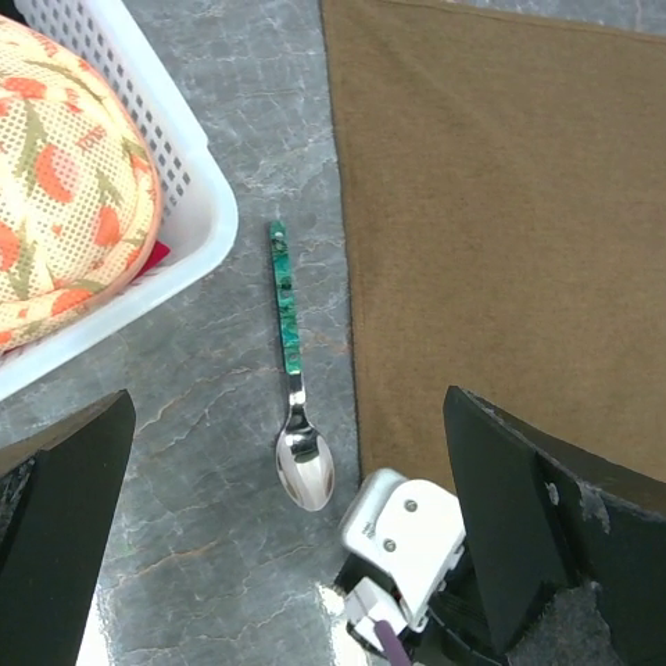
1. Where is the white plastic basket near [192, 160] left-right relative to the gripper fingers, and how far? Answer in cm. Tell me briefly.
5.5 centimeters to the left.
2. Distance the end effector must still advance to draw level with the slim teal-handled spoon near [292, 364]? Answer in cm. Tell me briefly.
15.8 centimeters.
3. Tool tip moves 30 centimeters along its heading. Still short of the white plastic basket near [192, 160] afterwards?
No.
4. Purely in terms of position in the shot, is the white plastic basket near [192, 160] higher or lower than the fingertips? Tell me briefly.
The white plastic basket near [192, 160] is higher in the shot.
